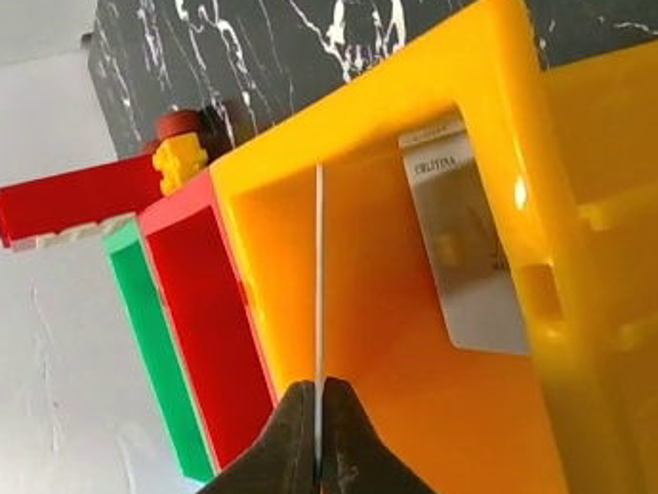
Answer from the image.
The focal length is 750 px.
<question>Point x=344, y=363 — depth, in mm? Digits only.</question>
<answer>194</answer>
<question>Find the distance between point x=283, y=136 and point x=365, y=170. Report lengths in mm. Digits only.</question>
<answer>55</answer>
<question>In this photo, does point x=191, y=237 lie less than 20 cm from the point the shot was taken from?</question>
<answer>No.</answer>
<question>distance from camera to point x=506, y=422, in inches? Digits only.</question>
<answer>8.3</answer>
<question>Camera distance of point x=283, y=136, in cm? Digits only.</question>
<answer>14.8</answer>
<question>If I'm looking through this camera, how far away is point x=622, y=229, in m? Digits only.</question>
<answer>0.089</answer>
